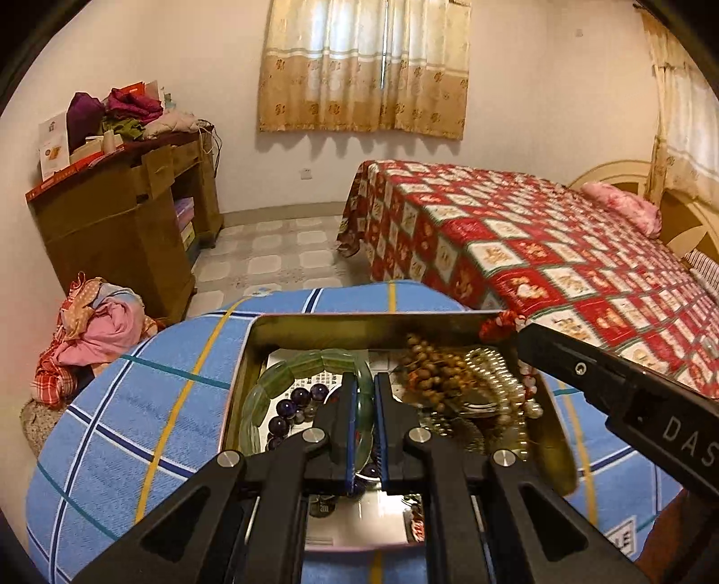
Point to a tin. Answer in JSON.
Answer: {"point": [359, 330]}
Estimate the distance from the camera to point (x=534, y=343). (in cm) Answer in JSON.
Answer: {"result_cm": 10.5}
